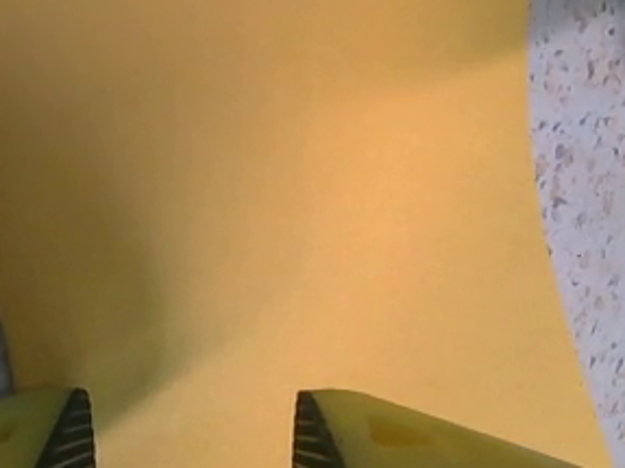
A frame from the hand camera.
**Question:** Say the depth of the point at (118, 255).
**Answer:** 9.4 centimeters

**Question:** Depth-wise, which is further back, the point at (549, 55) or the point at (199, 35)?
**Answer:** the point at (549, 55)

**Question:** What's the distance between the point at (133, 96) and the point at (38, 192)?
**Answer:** 1.5 centimeters

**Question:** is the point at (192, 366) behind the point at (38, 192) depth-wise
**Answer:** yes

